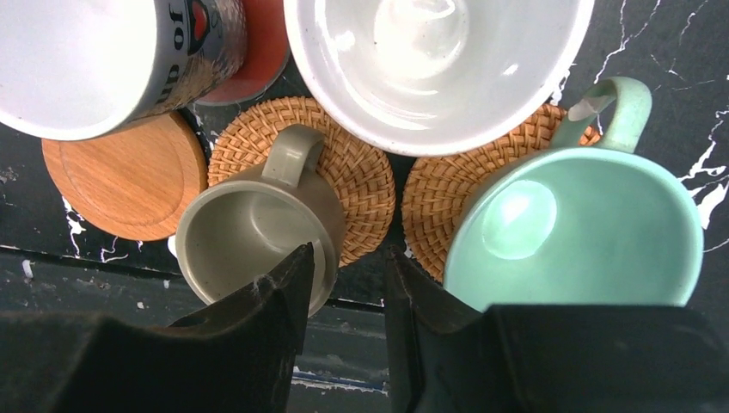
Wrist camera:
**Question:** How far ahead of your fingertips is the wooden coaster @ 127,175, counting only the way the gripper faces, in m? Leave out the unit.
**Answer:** 0.062

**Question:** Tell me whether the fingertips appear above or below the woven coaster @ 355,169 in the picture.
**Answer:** Below.

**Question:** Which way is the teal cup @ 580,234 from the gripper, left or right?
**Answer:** right

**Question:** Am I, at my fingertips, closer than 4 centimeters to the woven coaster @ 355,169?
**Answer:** No.

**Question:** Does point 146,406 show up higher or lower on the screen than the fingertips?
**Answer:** Lower.

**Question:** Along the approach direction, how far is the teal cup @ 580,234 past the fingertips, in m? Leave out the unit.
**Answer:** 0.018

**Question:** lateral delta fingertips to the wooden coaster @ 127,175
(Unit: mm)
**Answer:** left 120

